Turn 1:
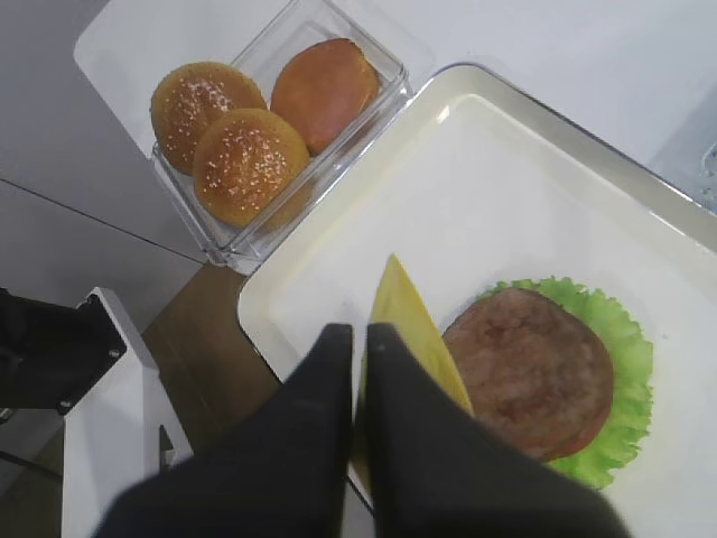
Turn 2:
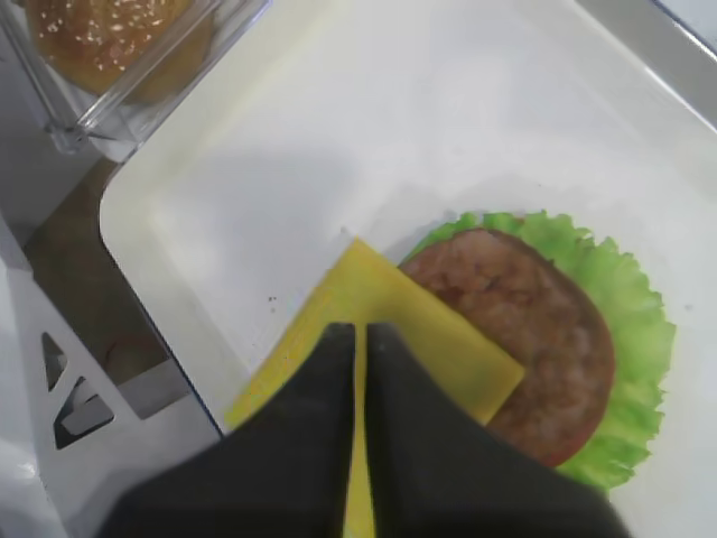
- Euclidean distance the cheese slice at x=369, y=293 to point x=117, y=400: 46.4 cm
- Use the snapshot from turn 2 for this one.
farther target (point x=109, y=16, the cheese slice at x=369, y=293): point x=109, y=16
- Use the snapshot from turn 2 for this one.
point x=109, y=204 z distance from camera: 29.1 cm
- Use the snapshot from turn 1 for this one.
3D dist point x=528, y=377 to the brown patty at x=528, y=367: 0.5 cm
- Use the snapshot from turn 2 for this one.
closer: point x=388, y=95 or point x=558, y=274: point x=558, y=274
